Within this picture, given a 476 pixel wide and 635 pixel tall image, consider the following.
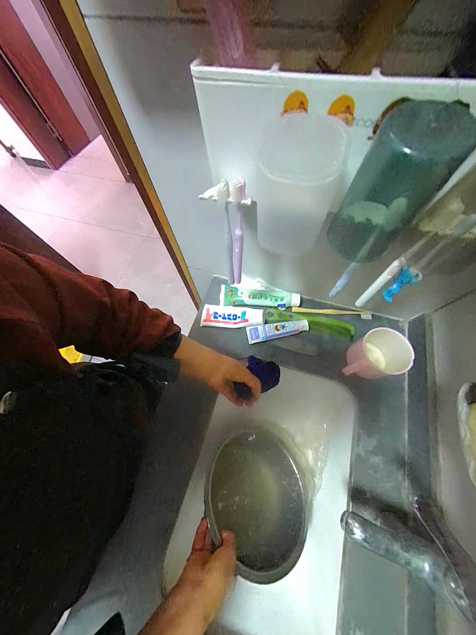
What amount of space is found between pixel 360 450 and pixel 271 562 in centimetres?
24.1

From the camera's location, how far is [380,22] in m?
0.212

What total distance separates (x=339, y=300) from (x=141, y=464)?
53.3 cm

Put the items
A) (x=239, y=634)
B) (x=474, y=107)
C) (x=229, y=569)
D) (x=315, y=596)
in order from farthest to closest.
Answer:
1. (x=315, y=596)
2. (x=239, y=634)
3. (x=229, y=569)
4. (x=474, y=107)

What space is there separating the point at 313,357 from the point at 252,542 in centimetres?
35.2

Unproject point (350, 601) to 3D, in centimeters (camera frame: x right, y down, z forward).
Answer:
(17.6, 44.5, 32.9)

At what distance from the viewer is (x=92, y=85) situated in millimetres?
249

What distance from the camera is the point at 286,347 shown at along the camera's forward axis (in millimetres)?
477

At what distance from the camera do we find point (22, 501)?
290mm

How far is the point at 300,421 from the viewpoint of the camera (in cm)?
53.7

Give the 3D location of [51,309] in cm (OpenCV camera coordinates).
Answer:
(-24.4, -1.0, 27.3)

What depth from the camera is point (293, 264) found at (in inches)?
18.02

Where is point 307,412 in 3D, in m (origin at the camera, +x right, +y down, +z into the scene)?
(0.180, 0.245, 0.543)

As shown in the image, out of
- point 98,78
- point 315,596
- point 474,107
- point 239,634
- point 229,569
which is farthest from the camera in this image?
point 315,596

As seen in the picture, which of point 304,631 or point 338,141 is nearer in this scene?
point 338,141

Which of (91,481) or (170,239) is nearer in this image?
(91,481)

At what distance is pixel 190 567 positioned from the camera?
0.289 metres

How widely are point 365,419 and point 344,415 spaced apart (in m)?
0.099

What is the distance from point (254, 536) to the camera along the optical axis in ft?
1.243

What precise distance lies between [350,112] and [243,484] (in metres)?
0.589

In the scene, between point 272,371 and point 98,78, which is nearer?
point 98,78

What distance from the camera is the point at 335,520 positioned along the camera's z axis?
435mm

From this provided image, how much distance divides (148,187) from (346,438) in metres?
0.676
